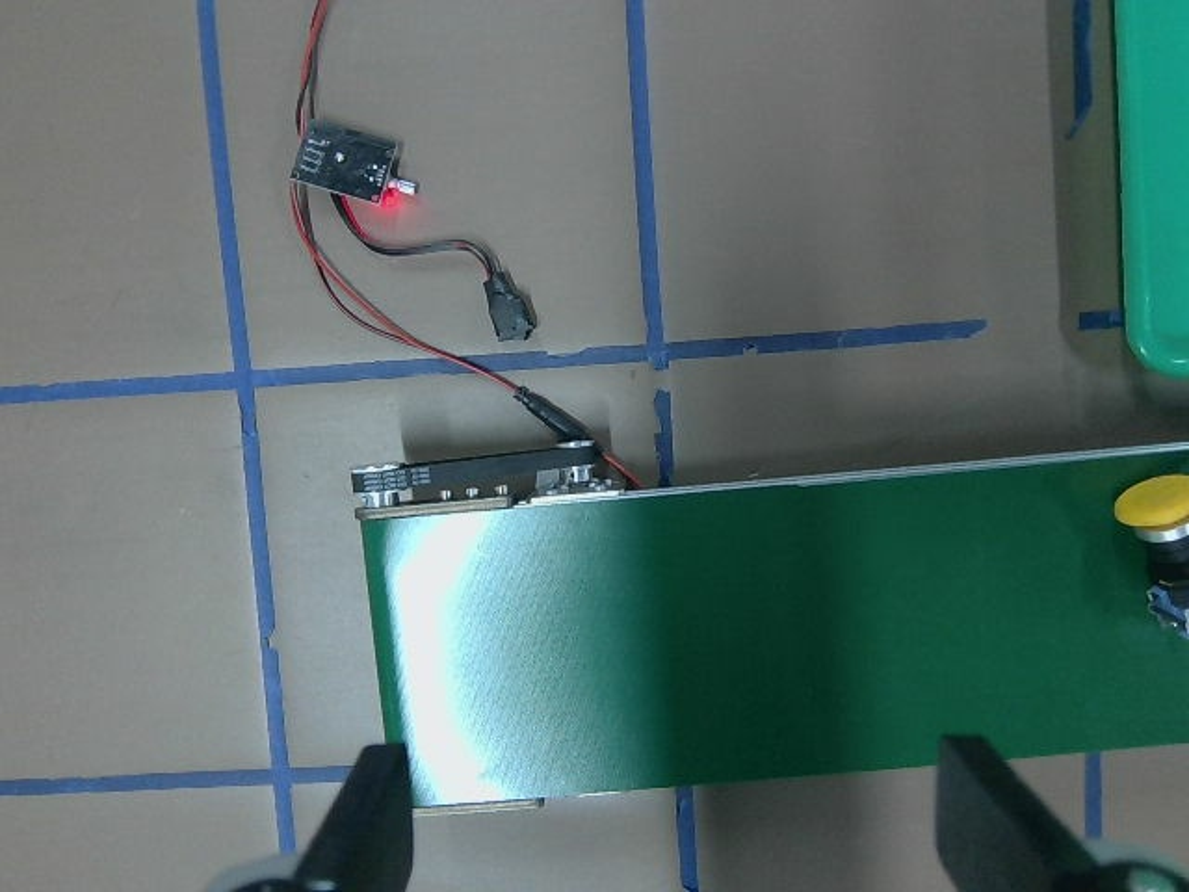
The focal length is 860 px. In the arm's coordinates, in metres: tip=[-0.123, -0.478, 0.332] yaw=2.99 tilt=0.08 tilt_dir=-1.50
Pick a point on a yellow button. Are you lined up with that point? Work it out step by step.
Yellow button: at (1154, 502)
Where the gripper would land: (638, 543)
Offset right in the picture ≈ 0.246 m
Offset up in the picture ≈ 0.016 m
Picture right, in the arm's axes = (cos(yaw), sin(yaw)) = (cos(2.99), sin(2.99)) = (-0.989, 0.151)
Picture up, in the arm's axes = (-sin(yaw), cos(yaw)) = (-0.151, -0.989)
Move = offset right · picture right + offset up · picture up = 0.246 · (-0.989, 0.151) + 0.016 · (-0.151, -0.989) = (-0.246, 0.021) m
Target = tip + move = (-0.123, -0.478) + (-0.246, 0.021) = (-0.369, -0.457) m
Distance to move = √((-0.246)² + 0.021²) = 0.247 m
Lined up (within 0.02 m)? 0.247 ≥ 0.02, so no
